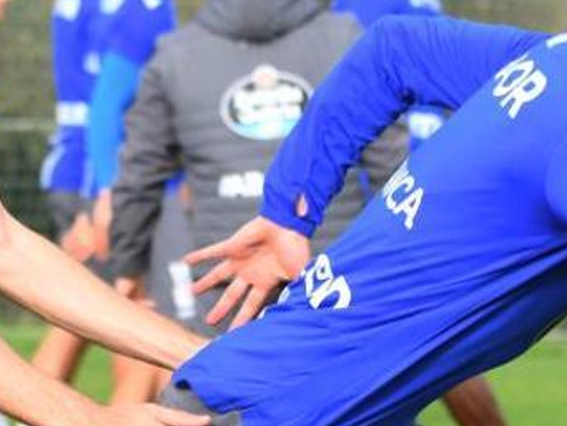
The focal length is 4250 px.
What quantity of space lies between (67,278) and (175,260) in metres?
7.53

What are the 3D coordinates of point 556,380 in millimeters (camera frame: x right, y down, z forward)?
(1766, 1083, 27508)

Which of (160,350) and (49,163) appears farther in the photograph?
(49,163)

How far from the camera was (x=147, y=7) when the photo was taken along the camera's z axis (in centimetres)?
1701

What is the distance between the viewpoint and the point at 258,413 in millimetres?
7641

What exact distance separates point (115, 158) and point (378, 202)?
8.96 metres

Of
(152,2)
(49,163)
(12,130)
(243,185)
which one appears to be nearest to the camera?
(243,185)

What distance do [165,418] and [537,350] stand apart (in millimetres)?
24342

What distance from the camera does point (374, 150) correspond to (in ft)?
49.1

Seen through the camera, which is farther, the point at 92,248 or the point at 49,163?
the point at 49,163

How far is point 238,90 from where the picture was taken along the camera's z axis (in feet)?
47.5

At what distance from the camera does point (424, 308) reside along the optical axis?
7.43m

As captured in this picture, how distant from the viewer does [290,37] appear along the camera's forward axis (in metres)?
14.4

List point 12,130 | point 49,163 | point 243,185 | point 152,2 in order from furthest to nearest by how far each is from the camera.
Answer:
point 12,130
point 49,163
point 152,2
point 243,185

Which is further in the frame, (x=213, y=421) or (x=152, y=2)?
(x=152, y=2)

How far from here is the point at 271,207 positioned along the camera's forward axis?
9028 millimetres

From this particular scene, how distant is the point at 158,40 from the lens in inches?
602

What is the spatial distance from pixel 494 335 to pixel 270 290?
1373 millimetres

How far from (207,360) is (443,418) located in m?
15.2

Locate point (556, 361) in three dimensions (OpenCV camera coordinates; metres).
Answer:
(1.94, 1.06, 30.24)

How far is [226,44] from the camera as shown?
14.5 m

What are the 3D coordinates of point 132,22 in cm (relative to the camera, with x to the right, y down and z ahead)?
(-60, -76, 1691)

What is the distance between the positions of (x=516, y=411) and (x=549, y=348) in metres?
8.42
